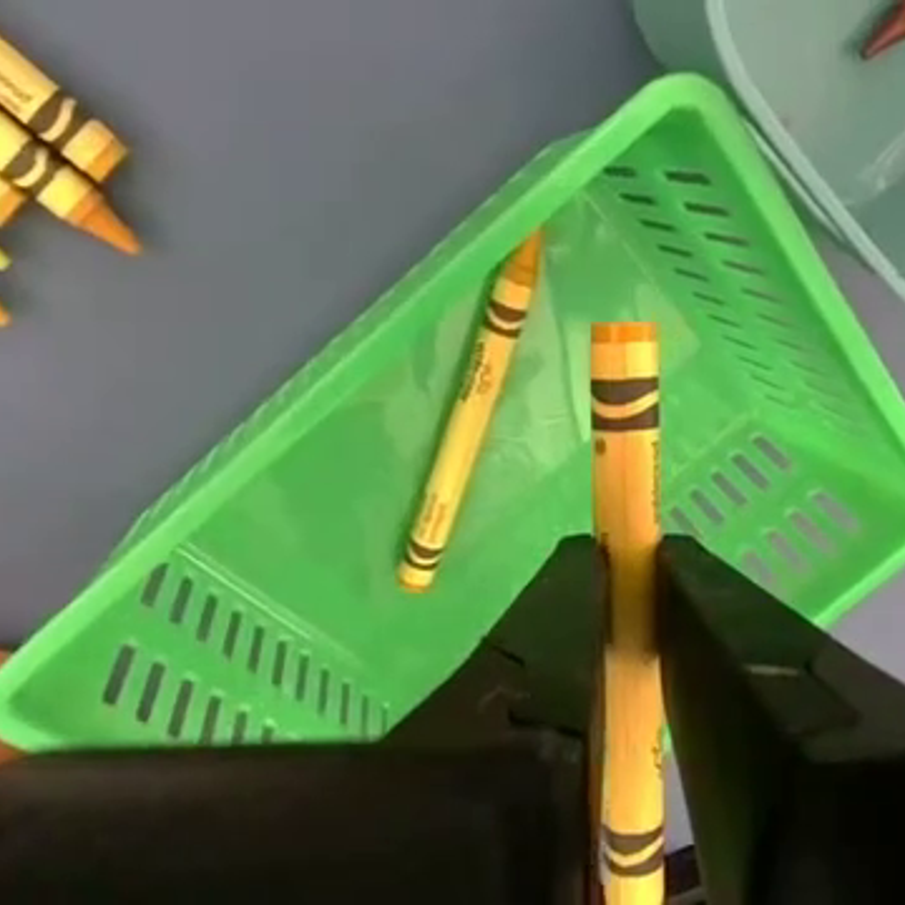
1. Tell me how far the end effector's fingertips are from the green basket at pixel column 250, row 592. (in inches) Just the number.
4.7
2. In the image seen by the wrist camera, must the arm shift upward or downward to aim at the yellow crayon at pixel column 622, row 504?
up
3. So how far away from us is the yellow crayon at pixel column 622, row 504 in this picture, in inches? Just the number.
3.9
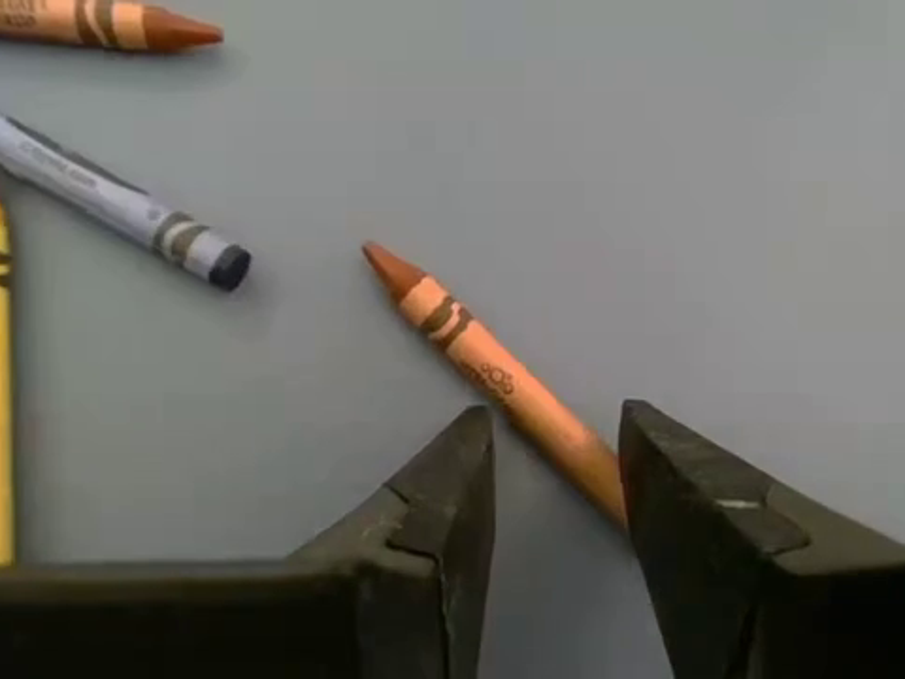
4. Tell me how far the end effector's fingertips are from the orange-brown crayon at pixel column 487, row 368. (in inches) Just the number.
0.7
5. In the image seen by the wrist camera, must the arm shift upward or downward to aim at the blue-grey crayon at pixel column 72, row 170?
up
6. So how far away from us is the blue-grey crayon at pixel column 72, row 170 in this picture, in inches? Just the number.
4.1
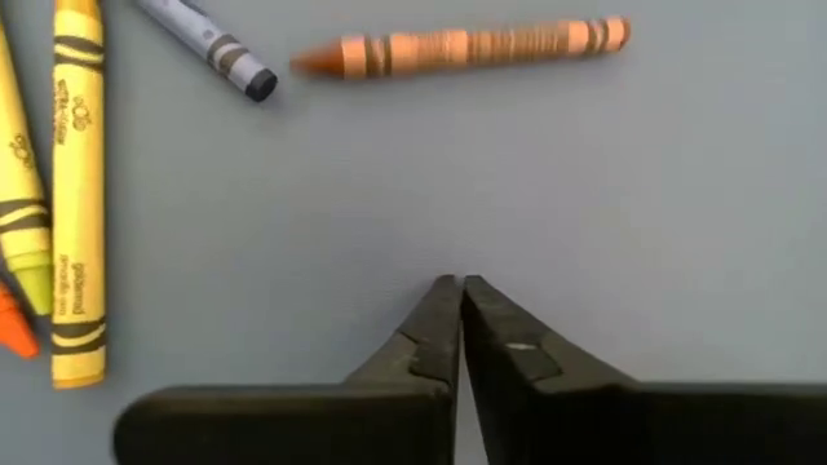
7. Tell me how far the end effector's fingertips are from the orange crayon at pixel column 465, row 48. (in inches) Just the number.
2.6
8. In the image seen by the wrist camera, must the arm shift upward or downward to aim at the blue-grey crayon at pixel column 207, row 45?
up
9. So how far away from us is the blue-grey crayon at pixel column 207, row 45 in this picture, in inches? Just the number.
3.7
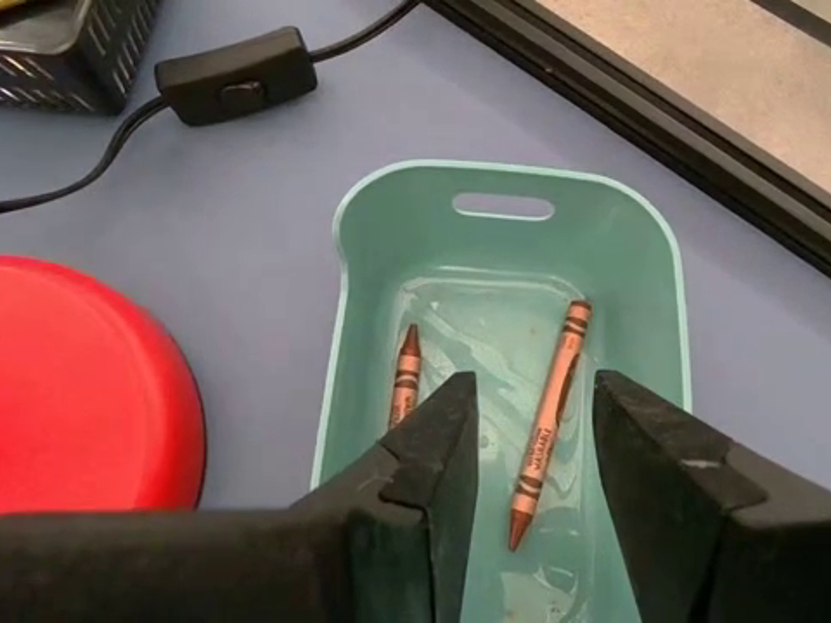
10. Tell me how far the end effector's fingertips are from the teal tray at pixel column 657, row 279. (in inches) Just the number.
3.3
